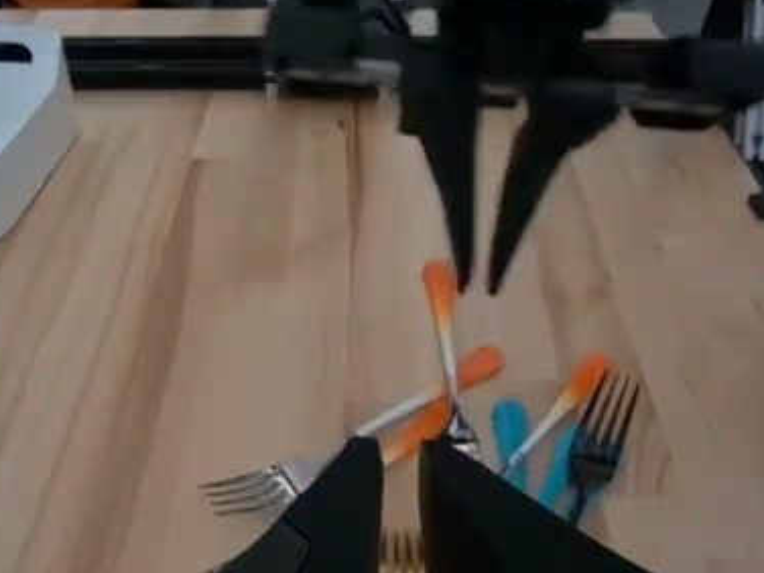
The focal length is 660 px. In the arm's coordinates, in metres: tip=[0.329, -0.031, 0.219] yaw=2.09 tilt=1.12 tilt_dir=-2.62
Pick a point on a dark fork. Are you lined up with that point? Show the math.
Dark fork: pixel (608, 415)
Going straight down, the gripper lands: below the image
Offset right in the image ~ 0.143 m
Offset up in the image ~ 0.187 m
Image right, in the arm's axes = (cos(yaw), sin(yaw)) = (cos(2.09), sin(2.09)) = (-0.496, 0.868)
Image up, in the arm's axes = (-sin(yaw), cos(yaw)) = (-0.868, -0.496)
Move = offset right * image right + offset up * image up = 0.143 * (-0.496, 0.868) + 0.187 * (-0.868, -0.496) = (-0.233, 0.031) m
New position = tip + move = (0.329, -0.031) + (-0.233, 0.031) = (0.096, 0.000) m
Distance to move = sqrt((-0.233)**2 + 0.031**2) = 0.235 m
Lined up (within 0.02 m)? 0.235 >= 0.02, so no
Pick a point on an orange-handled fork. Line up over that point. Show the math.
Orange-handled fork: pixel (265, 488)
Going straight down, the gripper lands: below the image
Offset right in the image ~ -0.055 m
Offset up in the image ~ 0.139 m
Image right, in the arm's axes = (cos(yaw), sin(yaw)) = (cos(2.09), sin(2.09)) = (-0.496, 0.868)
Image up, in the arm's axes = (-sin(yaw), cos(yaw)) = (-0.868, -0.496)
Move = offset right * image right + offset up * image up = -0.055 * (-0.496, 0.868) + 0.139 * (-0.868, -0.496) = (-0.093, -0.117) m
New position = tip + move = (0.329, -0.031) + (-0.093, -0.117) = (0.236, -0.148) m
Distance to move = sqrt((-0.093)**2 + (-0.117)**2) = 0.149 m
Lined up before moving (within 0.02 m)? 0.149 >= 0.02, so no
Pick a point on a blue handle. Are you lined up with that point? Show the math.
Blue handle: pixel (508, 413)
Going straight down, the gripper lands: below the image
Offset right in the image ~ 0.084 m
Offset up in the image ~ 0.188 m
Image right, in the arm's axes = (cos(yaw), sin(yaw)) = (cos(2.09), sin(2.09)) = (-0.496, 0.868)
Image up, in the arm's axes = (-sin(yaw), cos(yaw)) = (-0.868, -0.496)
Move = offset right * image right + offset up * image up = 0.084 * (-0.496, 0.868) + 0.188 * (-0.868, -0.496) = (-0.205, -0.020) m
New position = tip + move = (0.329, -0.031) + (-0.205, -0.020) = (0.124, -0.051) m
Distance to move = sqrt((-0.205)**2 + (-0.020)**2) = 0.206 m
Lined up (within 0.02 m)? 0.206 >= 0.02, so no
